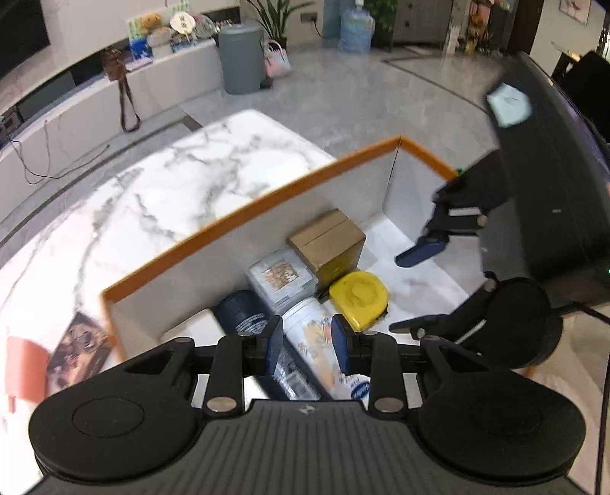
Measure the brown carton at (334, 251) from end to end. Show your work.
Physical size ≈ 6.0 cm
Opposite edges: (314, 220), (348, 271)
Size in the image = √((348 - 314)² + (271 - 220)²) = 61 px
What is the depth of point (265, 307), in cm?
24.5
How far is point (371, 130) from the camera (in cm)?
120.8
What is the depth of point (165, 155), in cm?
42.2
